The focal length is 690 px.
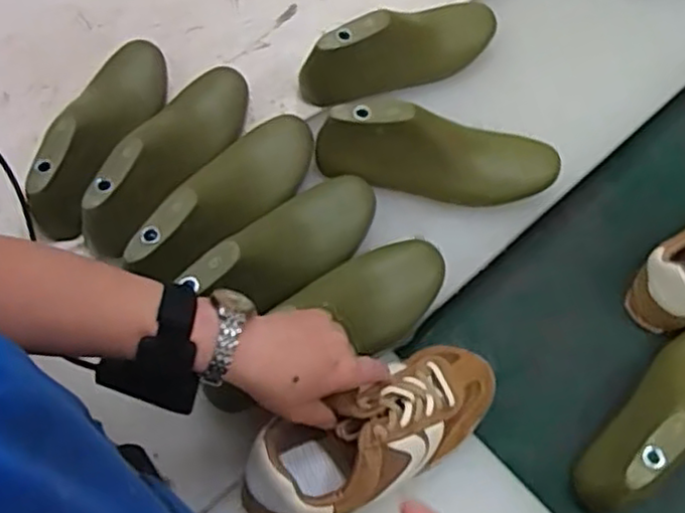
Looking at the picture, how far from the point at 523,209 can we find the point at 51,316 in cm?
46.7

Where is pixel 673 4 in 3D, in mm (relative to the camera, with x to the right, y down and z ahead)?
(391, -301, 846)

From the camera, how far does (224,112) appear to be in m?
0.674

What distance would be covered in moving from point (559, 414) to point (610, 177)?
29.8 cm

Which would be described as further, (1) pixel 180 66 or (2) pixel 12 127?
(1) pixel 180 66

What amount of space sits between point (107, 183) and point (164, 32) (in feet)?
0.858

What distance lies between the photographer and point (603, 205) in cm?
77.8

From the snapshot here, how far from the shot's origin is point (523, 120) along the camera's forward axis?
2.478ft

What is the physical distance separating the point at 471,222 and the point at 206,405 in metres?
0.304

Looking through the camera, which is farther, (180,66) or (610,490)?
(180,66)

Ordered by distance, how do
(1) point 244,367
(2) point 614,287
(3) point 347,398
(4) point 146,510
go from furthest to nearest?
(2) point 614,287 > (3) point 347,398 > (1) point 244,367 > (4) point 146,510

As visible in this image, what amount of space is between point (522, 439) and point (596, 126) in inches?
13.52

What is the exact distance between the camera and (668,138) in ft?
2.801

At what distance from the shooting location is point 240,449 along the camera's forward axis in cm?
55.5

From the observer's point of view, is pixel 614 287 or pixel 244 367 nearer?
pixel 244 367

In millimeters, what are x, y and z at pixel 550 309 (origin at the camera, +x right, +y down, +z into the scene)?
(203, 51, 704)

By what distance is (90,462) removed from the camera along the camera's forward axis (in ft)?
0.935

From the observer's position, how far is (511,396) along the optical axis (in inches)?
25.34

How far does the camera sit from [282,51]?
0.764 m

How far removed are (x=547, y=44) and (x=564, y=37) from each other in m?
0.021

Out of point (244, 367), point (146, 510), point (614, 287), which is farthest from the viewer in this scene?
point (614, 287)

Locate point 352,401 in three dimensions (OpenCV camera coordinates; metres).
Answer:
(0.006, 0.108, 0.520)

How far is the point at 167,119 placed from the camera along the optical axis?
2.090ft
